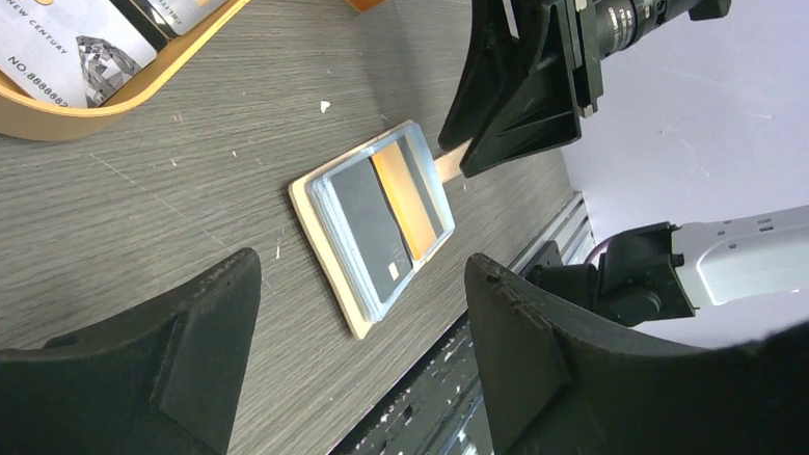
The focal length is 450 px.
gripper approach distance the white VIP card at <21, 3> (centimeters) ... 7.8
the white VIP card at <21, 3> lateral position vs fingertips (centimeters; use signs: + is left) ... 12.4
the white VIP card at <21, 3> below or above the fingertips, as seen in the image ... above
